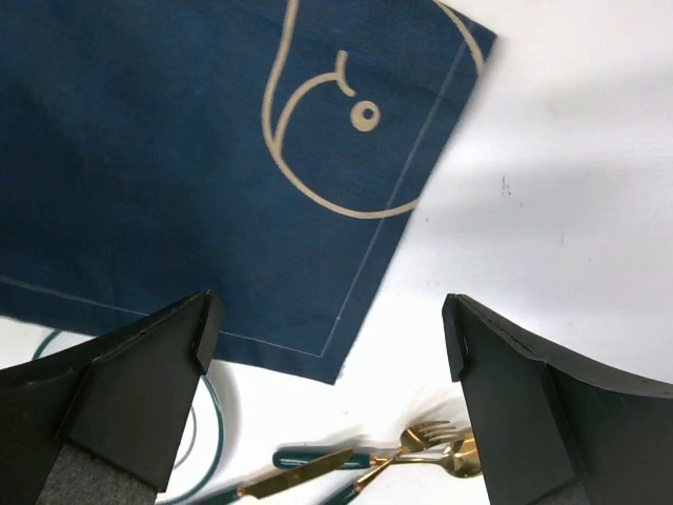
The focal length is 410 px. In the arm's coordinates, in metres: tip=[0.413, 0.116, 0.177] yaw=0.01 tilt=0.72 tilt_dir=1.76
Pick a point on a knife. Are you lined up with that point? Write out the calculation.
Knife: at (323, 465)
Where the gripper would land if lowered vertically: (372, 241)
Gap right in the image ≈ -0.037 m
Gap up in the image ≈ -0.181 m
Image right, in the arm's axes = (cos(yaw), sin(yaw)) = (cos(0.01), sin(0.01)) = (1.000, 0.010)
Image up, in the arm's axes = (-sin(yaw), cos(yaw)) = (-0.010, 1.000)
Move = gap right * image right + gap up * image up = -0.037 * (1.000, 0.010) + (-0.181) * (-0.010, 1.000) = (-0.035, -0.181) m
Target = tip + move = (0.413, 0.116) + (-0.035, -0.181) = (0.378, -0.065) m
Length of the move = sqrt((-0.035)^2 + (-0.181)^2) = 0.184 m
Lined up (within 0.02 m)? 0.184 >= 0.02, so no
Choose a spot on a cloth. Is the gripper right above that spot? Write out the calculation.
Cloth: at (242, 149)
Where the gripper would land if lowered vertically: (372, 241)
Gap right in the image ≈ -0.095 m
Gap up in the image ≈ 0.065 m
Image right, in the arm's axes = (cos(yaw), sin(yaw)) = (cos(0.01), sin(0.01)) = (1.000, 0.010)
Image up, in the arm's axes = (-sin(yaw), cos(yaw)) = (-0.010, 1.000)
Move = gap right * image right + gap up * image up = -0.095 * (1.000, 0.010) + 0.065 * (-0.010, 1.000) = (-0.096, 0.064) m
Target = tip + move = (0.413, 0.116) + (-0.096, 0.064) = (0.317, 0.180) m
Length of the move = sqrt((-0.096)^2 + 0.064^2) = 0.115 m
Lined up (within 0.02 m)? 0.115 >= 0.02, so no
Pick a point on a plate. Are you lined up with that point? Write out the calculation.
Plate: at (200, 451)
Where the gripper would land if lowered vertically: (372, 241)
Gap right in the image ≈ -0.149 m
Gap up in the image ≈ -0.191 m
Image right, in the arm's axes = (cos(yaw), sin(yaw)) = (cos(0.01), sin(0.01)) = (1.000, 0.010)
Image up, in the arm's axes = (-sin(yaw), cos(yaw)) = (-0.010, 1.000)
Move = gap right * image right + gap up * image up = -0.149 * (1.000, 0.010) + (-0.191) * (-0.010, 1.000) = (-0.147, -0.192) m
Target = tip + move = (0.413, 0.116) + (-0.147, -0.192) = (0.266, -0.076) m
Length of the move = sqrt((-0.147)^2 + (-0.192)^2) = 0.242 m
Lined up (within 0.02 m)? 0.242 >= 0.02, so no
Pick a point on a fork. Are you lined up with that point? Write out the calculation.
Fork: at (419, 437)
Where the gripper would land if lowered vertically: (372, 241)
Gap right in the image ≈ 0.037 m
Gap up in the image ≈ -0.152 m
Image right, in the arm's axes = (cos(yaw), sin(yaw)) = (cos(0.01), sin(0.01)) = (1.000, 0.010)
Image up, in the arm's axes = (-sin(yaw), cos(yaw)) = (-0.010, 1.000)
Move = gap right * image right + gap up * image up = 0.037 * (1.000, 0.010) + (-0.152) * (-0.010, 1.000) = (0.039, -0.152) m
Target = tip + move = (0.413, 0.116) + (0.039, -0.152) = (0.452, -0.036) m
Length of the move = sqrt(0.039^2 + (-0.152)^2) = 0.157 m
Lined up (within 0.02 m)? 0.157 >= 0.02, so no
